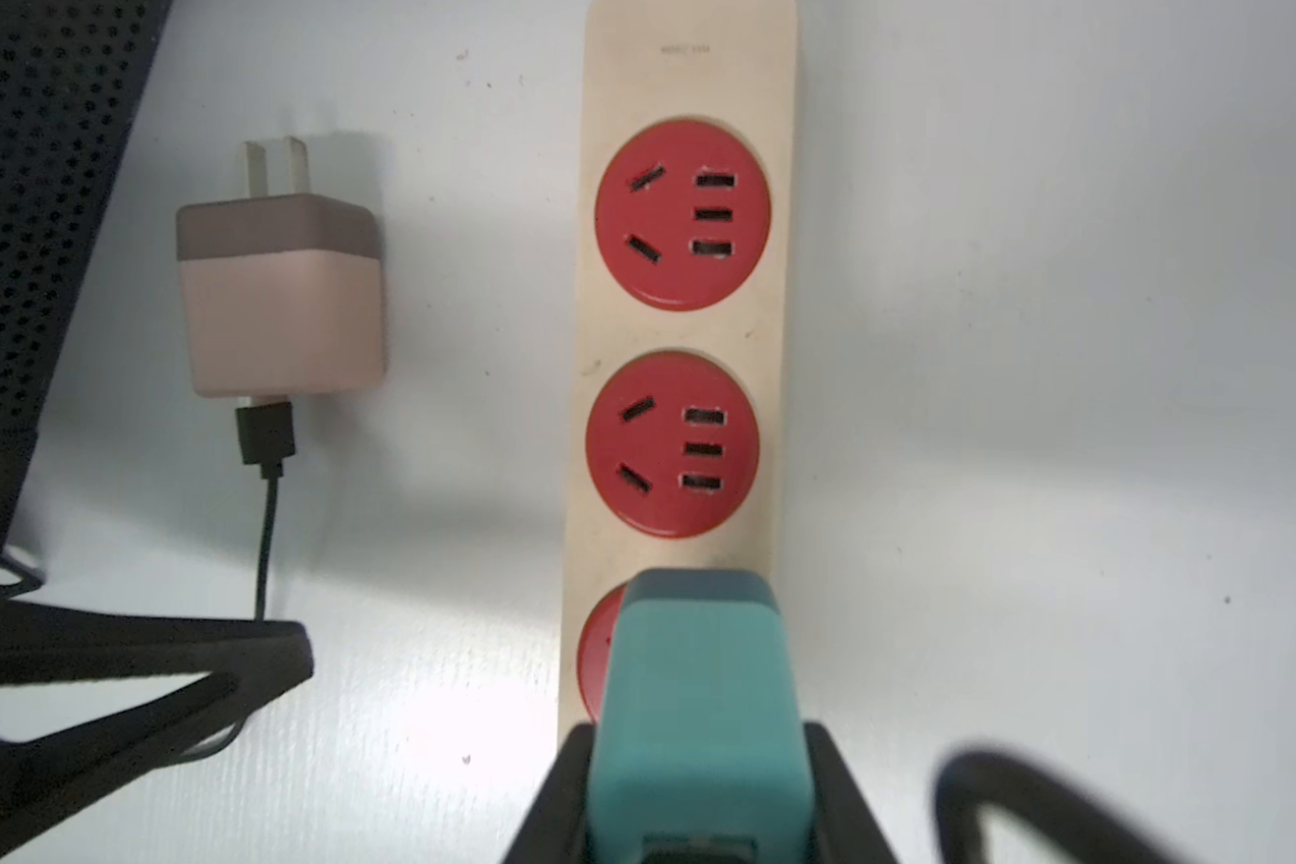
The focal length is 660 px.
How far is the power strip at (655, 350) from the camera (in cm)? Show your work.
True size ~ 4.5 cm
Edge pixels: (576, 347), (783, 355)
Apparent size = sqrt((783 - 576)**2 + (355 - 347)**2) = 207 px
Distance = focal length * true size / apparent size = 660 * 4.5 / 207 = 14.3 cm
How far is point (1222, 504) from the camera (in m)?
0.15
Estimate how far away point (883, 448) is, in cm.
16.1
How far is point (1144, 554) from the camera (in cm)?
15.2
